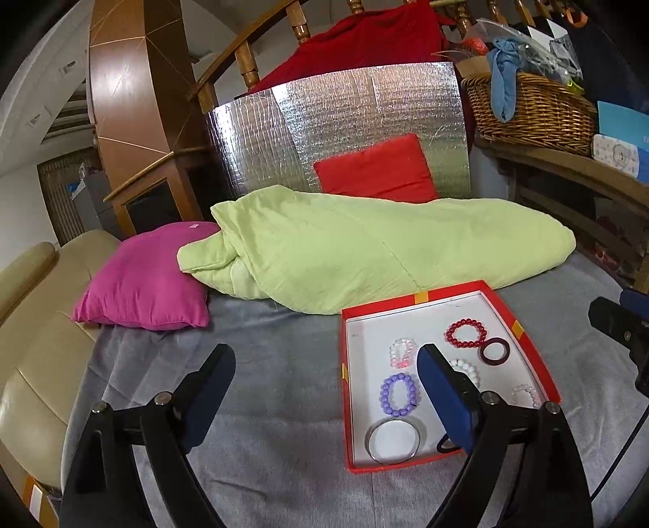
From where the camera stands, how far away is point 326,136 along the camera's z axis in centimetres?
82.7

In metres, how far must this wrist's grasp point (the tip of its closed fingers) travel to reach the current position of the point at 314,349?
0.284

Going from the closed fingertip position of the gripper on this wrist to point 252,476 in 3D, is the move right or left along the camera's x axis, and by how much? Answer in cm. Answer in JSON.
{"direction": "left", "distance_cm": 8.9}

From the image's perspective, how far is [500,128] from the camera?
1.623 ft

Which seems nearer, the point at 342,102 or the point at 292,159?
the point at 342,102

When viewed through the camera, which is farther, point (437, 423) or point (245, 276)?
point (245, 276)

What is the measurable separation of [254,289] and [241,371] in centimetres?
15.7

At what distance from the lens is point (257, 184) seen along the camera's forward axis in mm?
936

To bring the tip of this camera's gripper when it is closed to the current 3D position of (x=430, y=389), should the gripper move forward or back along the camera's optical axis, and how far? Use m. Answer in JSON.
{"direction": "back", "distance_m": 0.039}

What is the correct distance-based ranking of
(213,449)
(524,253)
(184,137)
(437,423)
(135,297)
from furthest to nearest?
1. (184,137)
2. (135,297)
3. (524,253)
4. (213,449)
5. (437,423)

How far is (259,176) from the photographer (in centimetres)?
91.8

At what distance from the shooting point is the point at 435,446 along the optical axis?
0.700ft

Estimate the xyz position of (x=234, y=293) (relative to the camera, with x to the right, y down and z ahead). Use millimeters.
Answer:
(-180, 29, 478)

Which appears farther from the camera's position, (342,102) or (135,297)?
(342,102)

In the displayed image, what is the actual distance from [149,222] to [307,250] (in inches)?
31.80

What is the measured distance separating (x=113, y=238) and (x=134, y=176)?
28.7 centimetres

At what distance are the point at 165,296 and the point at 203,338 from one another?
12.6cm

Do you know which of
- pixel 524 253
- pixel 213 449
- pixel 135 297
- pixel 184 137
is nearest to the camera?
pixel 213 449

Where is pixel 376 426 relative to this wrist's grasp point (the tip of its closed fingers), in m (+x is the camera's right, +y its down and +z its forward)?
(0.064, 0.143, 0.128)

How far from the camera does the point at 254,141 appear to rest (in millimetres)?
842

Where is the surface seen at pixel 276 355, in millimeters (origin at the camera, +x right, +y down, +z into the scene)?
(-83, 132, 410)

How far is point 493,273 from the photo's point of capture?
376 millimetres

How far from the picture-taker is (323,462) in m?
0.237

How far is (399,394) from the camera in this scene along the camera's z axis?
0.941ft

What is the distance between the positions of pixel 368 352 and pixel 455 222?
29.0cm

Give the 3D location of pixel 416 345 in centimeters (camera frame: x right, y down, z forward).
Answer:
(13.8, 9.8, 34.4)

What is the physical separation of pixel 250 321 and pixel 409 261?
348 mm
